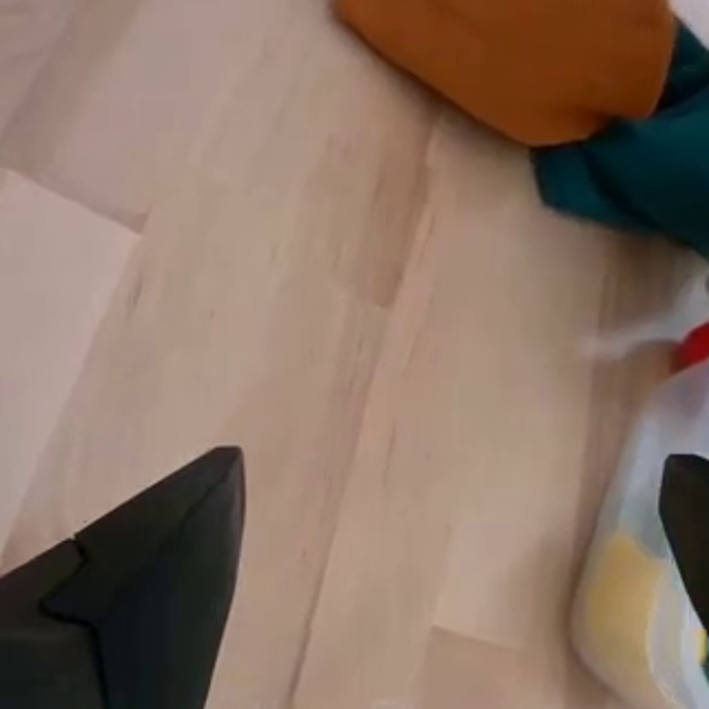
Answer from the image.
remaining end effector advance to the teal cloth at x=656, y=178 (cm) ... 26
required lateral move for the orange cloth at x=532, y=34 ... right
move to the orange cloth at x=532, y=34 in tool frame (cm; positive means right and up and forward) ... [5, 8, 22]
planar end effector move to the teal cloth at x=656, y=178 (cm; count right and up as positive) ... [12, 2]
